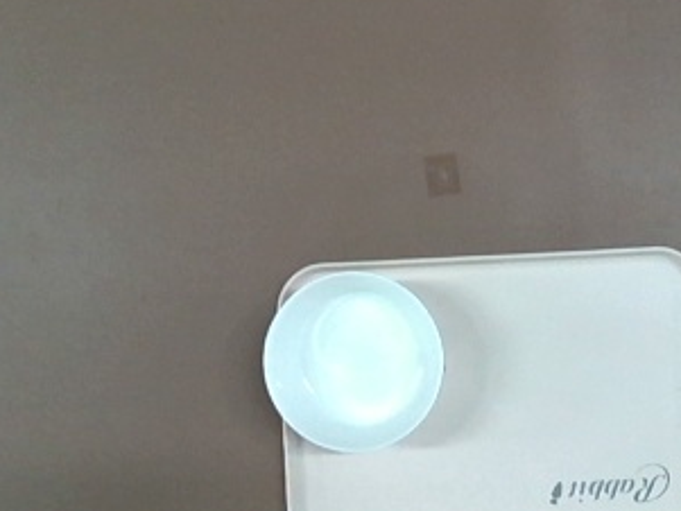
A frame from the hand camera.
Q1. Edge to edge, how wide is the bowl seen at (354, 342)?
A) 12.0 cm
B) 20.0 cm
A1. A

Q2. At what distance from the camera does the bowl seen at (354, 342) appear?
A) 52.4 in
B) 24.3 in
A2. B

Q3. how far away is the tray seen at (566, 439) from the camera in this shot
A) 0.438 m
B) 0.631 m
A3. B

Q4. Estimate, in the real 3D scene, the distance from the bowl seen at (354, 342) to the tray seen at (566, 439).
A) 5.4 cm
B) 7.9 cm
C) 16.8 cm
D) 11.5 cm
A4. C

